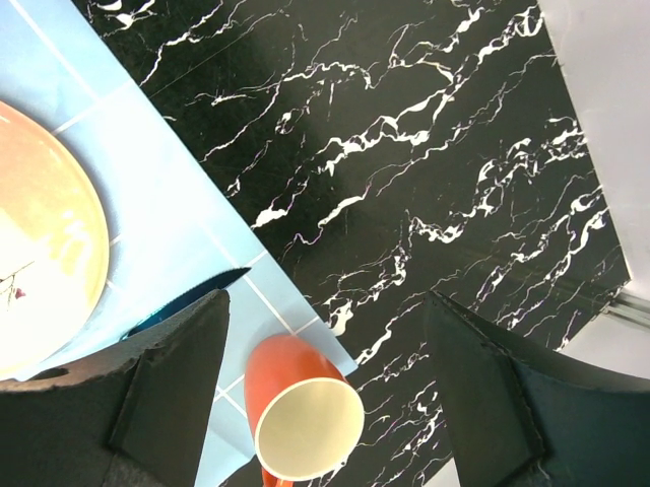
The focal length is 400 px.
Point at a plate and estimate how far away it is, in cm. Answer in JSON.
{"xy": [53, 220], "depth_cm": 27.9}
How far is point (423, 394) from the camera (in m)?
0.45
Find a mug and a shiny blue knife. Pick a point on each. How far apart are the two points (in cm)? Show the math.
Mug: pixel (303, 408), depth ≈ 33.5 cm
Shiny blue knife: pixel (226, 278), depth ≈ 34.0 cm
Gap in the image plane ≈ 12.7 cm
Depth gap = 34.0 - 33.5 = 0.5 cm
Distance = sqrt(gap in the image plane^2 + depth gap^2) = sqrt(12.7^2 + 0.5^2) = 12.7 cm
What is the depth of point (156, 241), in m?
0.31
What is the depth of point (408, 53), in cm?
35.7
